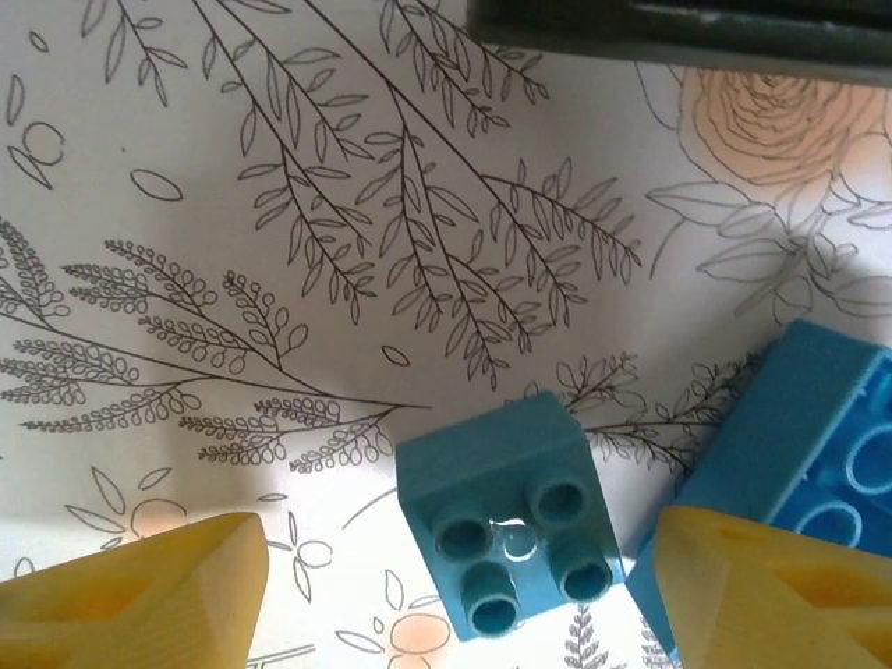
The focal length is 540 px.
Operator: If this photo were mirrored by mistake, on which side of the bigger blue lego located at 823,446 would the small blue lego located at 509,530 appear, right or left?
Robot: right
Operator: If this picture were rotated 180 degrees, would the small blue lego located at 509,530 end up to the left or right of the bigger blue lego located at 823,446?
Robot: right
